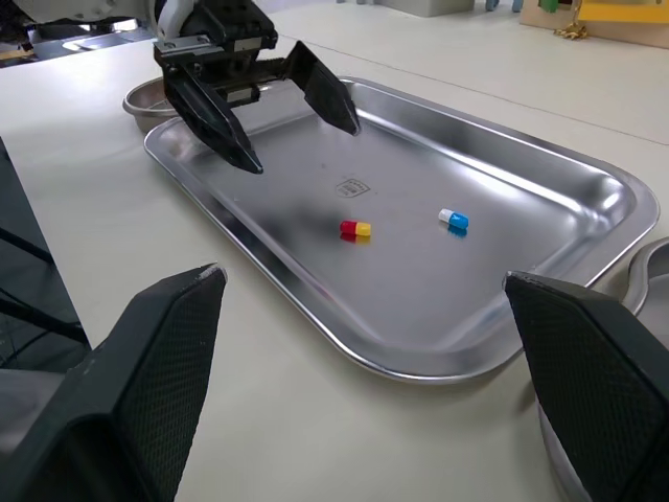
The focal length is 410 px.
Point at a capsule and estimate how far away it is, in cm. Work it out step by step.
Position in the image: (359, 229)
Edges: (340, 226), (370, 230)
Size in the image = √((370 − 340)² + (230 − 226)²) = 30 px
Physical size ≈ 1.8 cm
Distance = focal length × physical size / size in the image = 410 × 1.8 / 30 = 24.6 cm
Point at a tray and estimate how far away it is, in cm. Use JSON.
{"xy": [410, 300], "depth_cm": 20.1}
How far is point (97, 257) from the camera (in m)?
0.243
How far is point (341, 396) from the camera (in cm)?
16.4
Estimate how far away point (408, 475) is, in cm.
13.9
